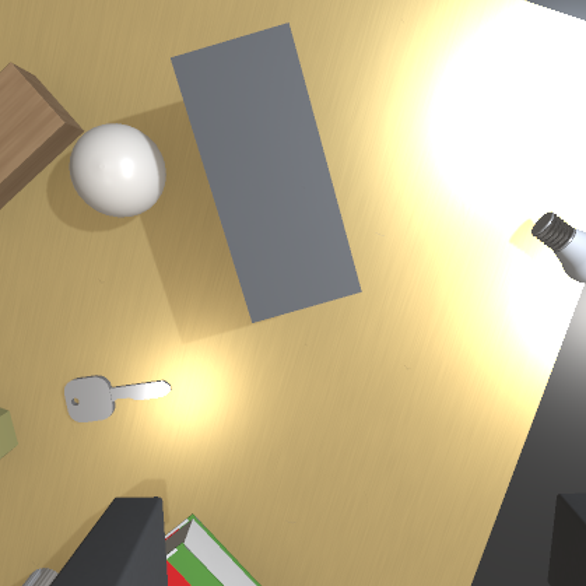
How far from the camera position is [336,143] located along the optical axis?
0.824ft

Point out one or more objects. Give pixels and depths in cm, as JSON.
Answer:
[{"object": "key", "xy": [104, 396], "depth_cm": 26.5}, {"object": "block", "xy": [267, 172], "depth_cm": 19.8}, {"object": "ball", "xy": [118, 169], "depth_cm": 21.6}, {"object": "bulb", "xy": [576, 249], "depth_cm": 23.6}]

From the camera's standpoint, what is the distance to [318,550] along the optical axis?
10.98 inches

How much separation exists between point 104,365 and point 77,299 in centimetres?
3.5

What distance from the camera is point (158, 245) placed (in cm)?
25.9

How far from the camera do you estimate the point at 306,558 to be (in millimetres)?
280

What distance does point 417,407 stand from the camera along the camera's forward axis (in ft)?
0.878

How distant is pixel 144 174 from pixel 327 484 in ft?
0.586

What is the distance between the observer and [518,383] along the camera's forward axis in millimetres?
265

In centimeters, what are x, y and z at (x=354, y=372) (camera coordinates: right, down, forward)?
(3.2, 4.1, 26.6)

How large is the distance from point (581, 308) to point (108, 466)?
0.842 feet

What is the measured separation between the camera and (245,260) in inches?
7.96

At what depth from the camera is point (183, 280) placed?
26.1 cm

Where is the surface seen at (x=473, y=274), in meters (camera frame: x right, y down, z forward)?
(0.090, -0.009, 0.258)
